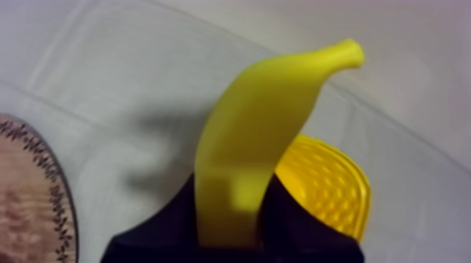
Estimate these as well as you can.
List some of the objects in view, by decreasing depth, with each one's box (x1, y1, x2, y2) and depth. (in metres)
1. yellow plastic basket: [275, 135, 371, 241]; 0.326 m
2. brown patterned plate: [0, 115, 78, 263]; 0.259 m

